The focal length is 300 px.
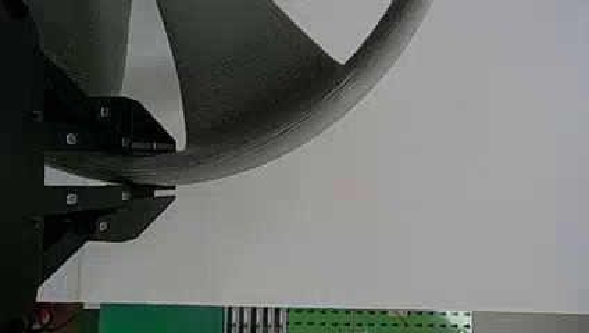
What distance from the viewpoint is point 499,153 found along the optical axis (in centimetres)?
37.7

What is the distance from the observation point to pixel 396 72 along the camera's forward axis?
0.379 meters

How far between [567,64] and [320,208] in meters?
0.368

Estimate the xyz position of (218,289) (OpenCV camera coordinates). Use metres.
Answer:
(-0.094, 0.146, 0.364)

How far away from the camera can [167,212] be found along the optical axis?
368mm

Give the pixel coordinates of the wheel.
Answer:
(278, 142)

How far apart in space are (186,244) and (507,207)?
0.403 meters

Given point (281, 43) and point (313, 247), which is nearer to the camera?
point (281, 43)

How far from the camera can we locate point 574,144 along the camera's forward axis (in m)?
0.378

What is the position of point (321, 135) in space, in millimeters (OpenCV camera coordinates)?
(32, -42, 374)

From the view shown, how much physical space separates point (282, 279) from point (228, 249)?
76 millimetres

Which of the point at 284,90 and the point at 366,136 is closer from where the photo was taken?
the point at 284,90

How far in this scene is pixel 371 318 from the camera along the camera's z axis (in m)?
1.213

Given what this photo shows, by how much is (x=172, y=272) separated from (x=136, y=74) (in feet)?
0.824

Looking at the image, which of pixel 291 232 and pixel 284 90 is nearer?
pixel 284 90

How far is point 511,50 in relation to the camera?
38.2 cm

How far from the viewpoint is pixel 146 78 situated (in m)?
0.374

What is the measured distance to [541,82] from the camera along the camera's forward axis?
0.381m
